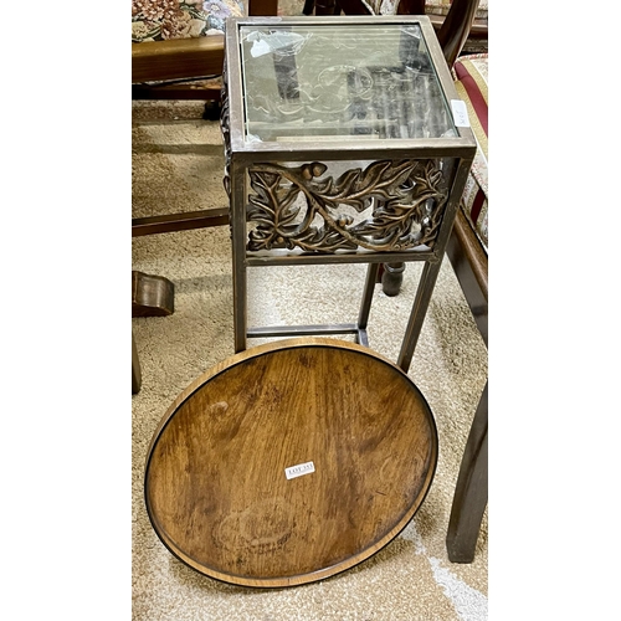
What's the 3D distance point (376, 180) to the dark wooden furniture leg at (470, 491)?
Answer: 0.49 metres
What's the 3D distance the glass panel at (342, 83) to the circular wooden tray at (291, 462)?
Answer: 0.51 metres
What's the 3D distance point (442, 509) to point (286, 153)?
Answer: 0.70 metres
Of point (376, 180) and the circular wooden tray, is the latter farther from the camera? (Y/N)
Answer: Y
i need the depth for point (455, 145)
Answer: 1.29 metres
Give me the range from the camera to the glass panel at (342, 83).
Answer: 1.39 metres
